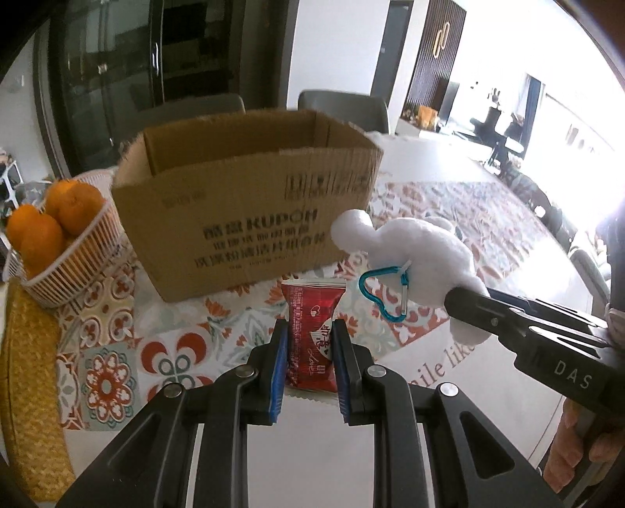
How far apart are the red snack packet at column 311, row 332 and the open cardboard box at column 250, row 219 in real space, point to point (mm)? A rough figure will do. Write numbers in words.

One hundred twenty millimetres.

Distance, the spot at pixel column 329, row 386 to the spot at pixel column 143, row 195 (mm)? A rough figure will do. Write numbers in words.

One hundred sixty-eight millimetres.

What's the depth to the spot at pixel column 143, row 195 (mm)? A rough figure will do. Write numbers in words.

One hundred thirty-four millimetres.

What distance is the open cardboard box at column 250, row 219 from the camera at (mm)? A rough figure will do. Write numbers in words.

One hundred ninety-four millimetres.

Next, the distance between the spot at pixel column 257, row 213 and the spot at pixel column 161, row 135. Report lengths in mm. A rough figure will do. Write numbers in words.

One hundred seventy-three millimetres.

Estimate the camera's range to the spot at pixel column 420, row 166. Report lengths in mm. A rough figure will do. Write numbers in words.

Five hundred sixty millimetres.

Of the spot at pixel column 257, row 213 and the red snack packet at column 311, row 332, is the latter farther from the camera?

No.

